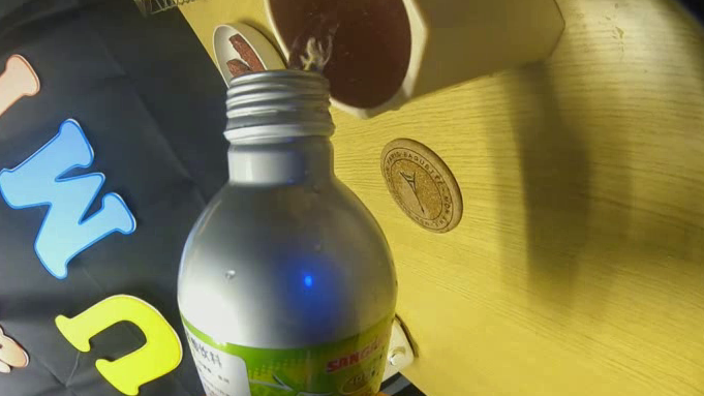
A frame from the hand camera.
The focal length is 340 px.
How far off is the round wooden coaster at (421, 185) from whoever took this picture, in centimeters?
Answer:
The round wooden coaster at (421, 185) sits about 31.1cm away.
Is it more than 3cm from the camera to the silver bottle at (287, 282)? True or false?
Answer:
True.
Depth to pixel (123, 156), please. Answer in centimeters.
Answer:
About 64.4cm from the camera.
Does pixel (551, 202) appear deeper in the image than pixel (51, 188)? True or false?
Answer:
False.
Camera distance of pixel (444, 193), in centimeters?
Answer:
Approximately 28.9cm.
